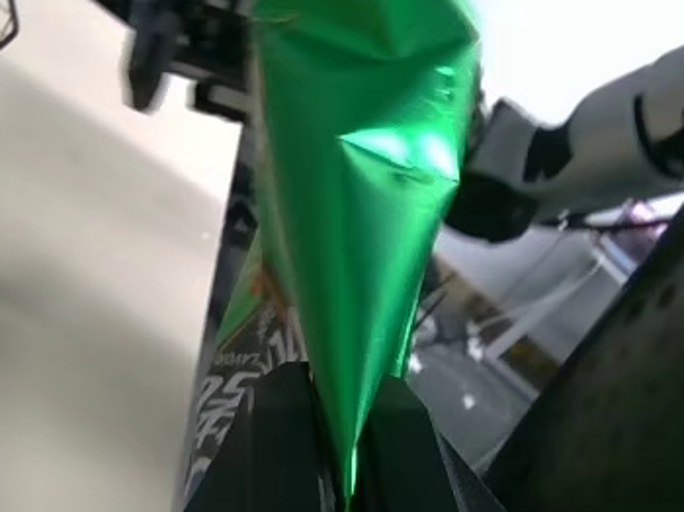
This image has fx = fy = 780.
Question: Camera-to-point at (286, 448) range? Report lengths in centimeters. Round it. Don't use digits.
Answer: Seven centimetres

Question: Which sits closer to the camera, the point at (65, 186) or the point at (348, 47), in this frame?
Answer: The point at (348, 47)

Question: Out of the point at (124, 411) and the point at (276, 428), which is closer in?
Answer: The point at (276, 428)

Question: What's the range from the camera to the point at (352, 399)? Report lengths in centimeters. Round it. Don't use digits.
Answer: Seven centimetres

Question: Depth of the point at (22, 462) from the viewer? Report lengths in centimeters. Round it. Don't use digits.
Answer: Thirty centimetres

